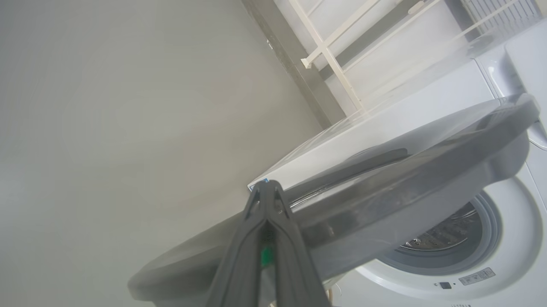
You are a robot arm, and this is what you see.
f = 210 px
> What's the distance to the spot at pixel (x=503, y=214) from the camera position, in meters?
0.395 m.
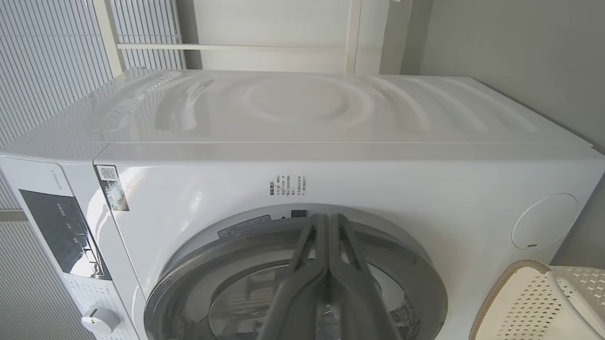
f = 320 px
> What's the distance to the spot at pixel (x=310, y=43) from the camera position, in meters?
1.294 m.
